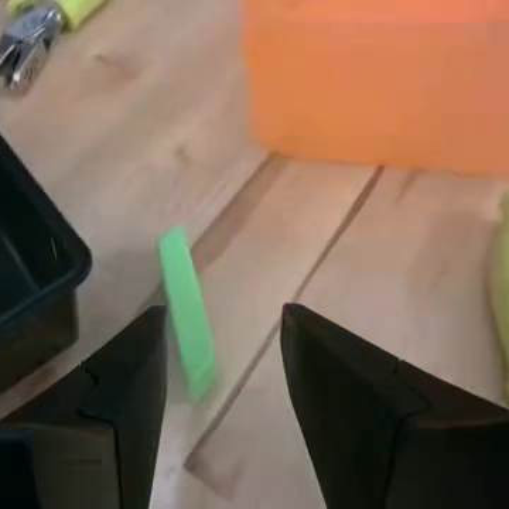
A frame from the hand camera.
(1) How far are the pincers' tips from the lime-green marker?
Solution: 34 millimetres
